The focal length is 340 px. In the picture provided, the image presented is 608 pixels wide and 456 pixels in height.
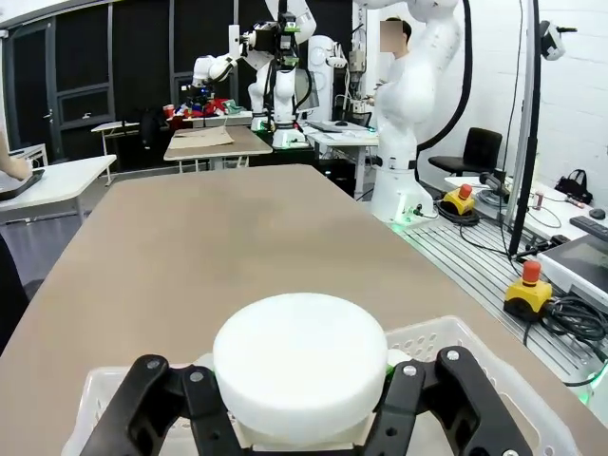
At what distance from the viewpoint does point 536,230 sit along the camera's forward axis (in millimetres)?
849

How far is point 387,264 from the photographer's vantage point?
0.491 m

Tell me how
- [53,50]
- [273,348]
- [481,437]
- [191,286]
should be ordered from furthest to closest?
[53,50] → [191,286] → [273,348] → [481,437]

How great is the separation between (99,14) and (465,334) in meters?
5.182

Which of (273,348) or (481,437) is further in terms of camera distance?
(273,348)

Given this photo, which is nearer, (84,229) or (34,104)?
(84,229)

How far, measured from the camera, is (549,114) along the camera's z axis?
2.053 metres

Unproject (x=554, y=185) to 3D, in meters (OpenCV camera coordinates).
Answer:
(1.927, -0.376, 2.123)

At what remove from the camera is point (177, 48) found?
3961 millimetres

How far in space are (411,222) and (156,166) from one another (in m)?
4.192

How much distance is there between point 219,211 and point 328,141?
141.1 cm

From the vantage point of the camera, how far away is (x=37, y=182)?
0.968 meters

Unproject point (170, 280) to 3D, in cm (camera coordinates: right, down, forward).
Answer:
(-18.0, 6.2, 44.0)

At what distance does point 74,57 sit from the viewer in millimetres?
3458

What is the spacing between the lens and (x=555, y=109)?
1994mm

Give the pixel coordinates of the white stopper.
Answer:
(300, 365)

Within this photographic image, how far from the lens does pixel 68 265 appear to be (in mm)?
465

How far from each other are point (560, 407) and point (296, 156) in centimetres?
184.8
